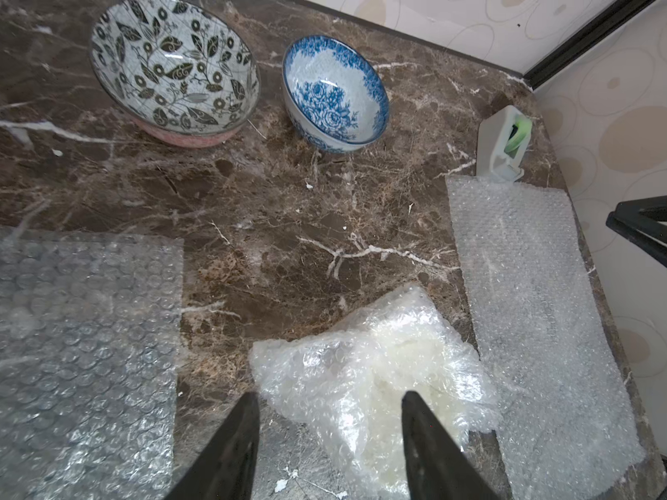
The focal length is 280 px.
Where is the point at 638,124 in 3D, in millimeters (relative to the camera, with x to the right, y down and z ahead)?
(540, -208, 505)

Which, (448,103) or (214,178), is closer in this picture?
(214,178)

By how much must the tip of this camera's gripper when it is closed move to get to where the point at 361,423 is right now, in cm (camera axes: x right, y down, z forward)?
(2.0, 5.9, 9.3)

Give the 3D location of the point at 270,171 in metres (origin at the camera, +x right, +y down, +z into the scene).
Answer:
(-0.065, -0.075, 0.285)

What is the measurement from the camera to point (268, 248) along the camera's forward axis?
0.26 meters

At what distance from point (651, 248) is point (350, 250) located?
11.34 inches

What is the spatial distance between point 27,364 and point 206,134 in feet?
0.60

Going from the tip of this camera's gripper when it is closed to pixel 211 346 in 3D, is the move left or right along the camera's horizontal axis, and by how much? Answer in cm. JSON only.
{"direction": "left", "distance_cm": 9.7}

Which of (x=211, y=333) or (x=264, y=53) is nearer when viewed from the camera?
(x=211, y=333)

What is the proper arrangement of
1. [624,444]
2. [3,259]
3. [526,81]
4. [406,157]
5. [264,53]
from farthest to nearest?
[526,81]
[624,444]
[406,157]
[264,53]
[3,259]

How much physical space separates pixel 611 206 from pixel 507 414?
1.516 ft

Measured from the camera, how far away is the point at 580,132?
0.58m

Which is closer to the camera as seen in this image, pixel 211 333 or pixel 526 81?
pixel 211 333

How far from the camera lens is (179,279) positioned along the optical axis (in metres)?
0.22

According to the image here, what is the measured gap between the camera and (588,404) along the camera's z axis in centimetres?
40.7

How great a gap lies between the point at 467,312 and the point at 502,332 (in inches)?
2.32

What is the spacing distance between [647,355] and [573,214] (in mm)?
271

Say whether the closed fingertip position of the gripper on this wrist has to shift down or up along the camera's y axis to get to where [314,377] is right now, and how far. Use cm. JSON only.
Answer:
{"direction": "down", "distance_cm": 2.8}

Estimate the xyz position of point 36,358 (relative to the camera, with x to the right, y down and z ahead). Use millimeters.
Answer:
(-192, 66, 177)

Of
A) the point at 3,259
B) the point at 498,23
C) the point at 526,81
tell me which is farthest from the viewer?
the point at 526,81

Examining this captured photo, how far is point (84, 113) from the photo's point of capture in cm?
22.5

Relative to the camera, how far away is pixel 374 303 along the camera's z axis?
223mm

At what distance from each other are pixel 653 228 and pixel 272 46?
0.42 m

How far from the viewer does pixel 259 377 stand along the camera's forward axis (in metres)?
0.18

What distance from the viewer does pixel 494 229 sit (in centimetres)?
41.3

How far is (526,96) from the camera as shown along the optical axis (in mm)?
568

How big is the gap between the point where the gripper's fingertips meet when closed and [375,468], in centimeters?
12.7
